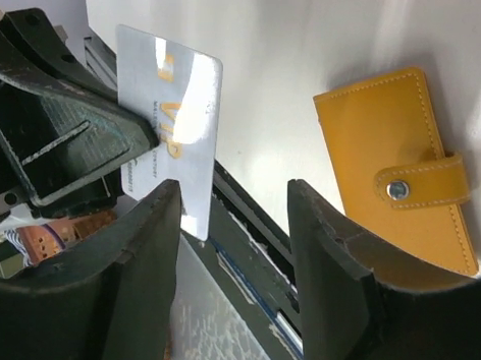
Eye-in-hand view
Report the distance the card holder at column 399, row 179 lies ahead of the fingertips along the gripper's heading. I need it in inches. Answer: 1.2in from the fingertips.
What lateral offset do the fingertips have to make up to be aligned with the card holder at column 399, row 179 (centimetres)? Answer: Looks like 7.6cm to the right.
